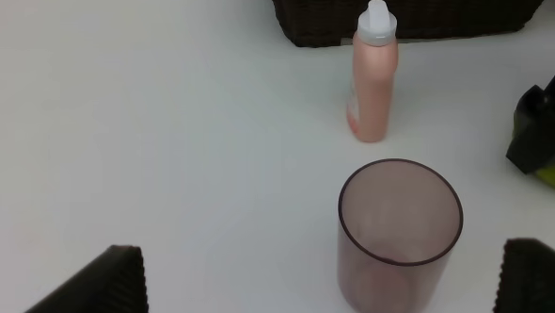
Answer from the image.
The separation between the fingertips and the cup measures 25.4 centimetres.
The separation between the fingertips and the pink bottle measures 30.0 centimetres.
